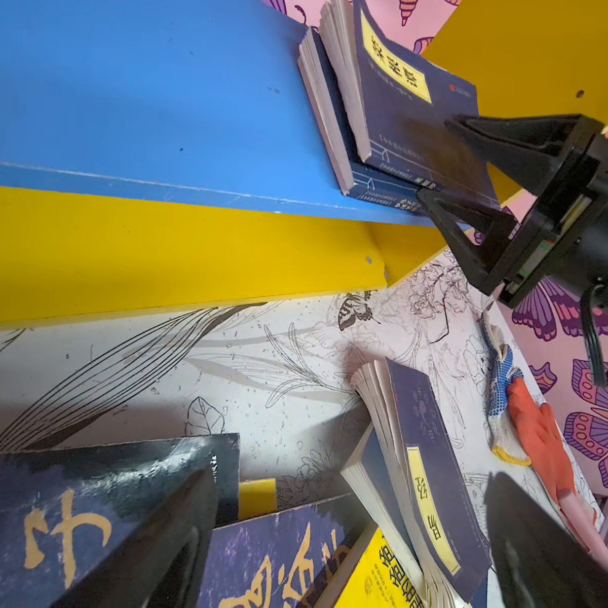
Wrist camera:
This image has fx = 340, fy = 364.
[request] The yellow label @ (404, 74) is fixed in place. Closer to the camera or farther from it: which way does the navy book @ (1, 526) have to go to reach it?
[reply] farther
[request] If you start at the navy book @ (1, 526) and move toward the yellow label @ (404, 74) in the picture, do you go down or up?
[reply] up
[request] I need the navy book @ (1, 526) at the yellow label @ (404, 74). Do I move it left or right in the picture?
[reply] right
